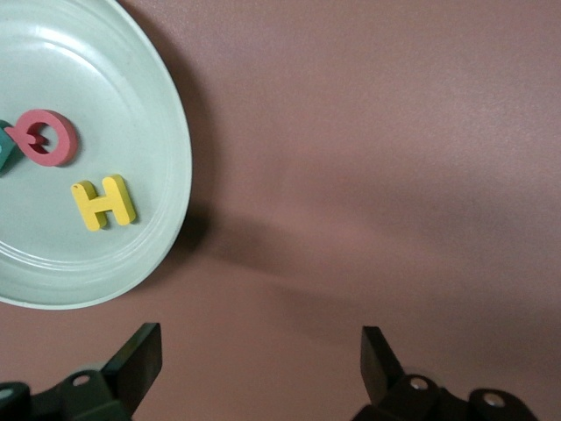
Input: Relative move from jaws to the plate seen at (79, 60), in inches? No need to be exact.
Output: 4 to the left, then 6 up, then 2 forward
